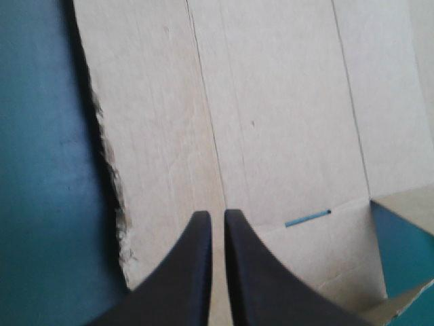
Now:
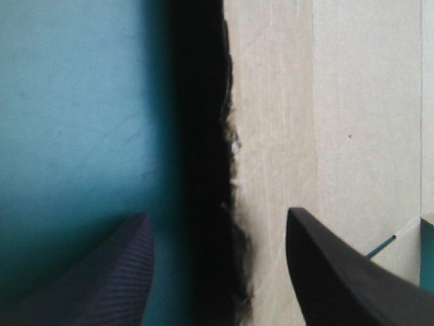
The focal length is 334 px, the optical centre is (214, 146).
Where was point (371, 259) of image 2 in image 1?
[297, 226]
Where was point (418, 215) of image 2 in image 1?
[364, 196]
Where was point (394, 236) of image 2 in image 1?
[328, 211]
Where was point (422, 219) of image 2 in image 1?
[371, 201]
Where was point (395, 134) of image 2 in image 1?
[313, 122]
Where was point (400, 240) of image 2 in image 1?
[338, 216]
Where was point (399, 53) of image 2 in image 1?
[307, 57]
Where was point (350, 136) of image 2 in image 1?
[252, 122]
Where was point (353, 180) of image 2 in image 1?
[262, 156]
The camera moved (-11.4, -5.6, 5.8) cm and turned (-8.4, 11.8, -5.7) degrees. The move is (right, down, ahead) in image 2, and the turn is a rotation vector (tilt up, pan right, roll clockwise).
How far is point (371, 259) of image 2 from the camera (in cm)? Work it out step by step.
Same point in image 1: (297, 226)
Lens distortion: small
With the camera's turn undone = (297, 226) rotated by (8.4, -11.8, 5.7) degrees = (220, 178)
Parallax in x = 220 - 371 = -151 px
Pixels from centre = 220 - 214 = 6 px
Depth = (focal length * move right - pixels from centre * move ahead) / parallax = (334 * (-11.4) - 6 * 5.8) / (-151) = (-3807.6 - 34.8) / (-151) = -3842.4 / (-151) = 25.4 cm
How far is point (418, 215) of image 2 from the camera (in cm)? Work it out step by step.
Same point in image 1: (364, 196)
Lens distortion: small
With the camera's turn undone = (364, 196) rotated by (8.4, -11.8, 5.7) degrees = (283, 155)
Parallax in x = 283 - 418 = -135 px
Pixels from centre = 283 - 214 = 69 px
Depth = (focal length * move right - pixels from centre * move ahead) / parallax = (334 * (-11.4) - 69 * 5.8) / (-135) = (-3807.6 - 400.2) / (-135) = -4207.8 / (-135) = 31.2 cm
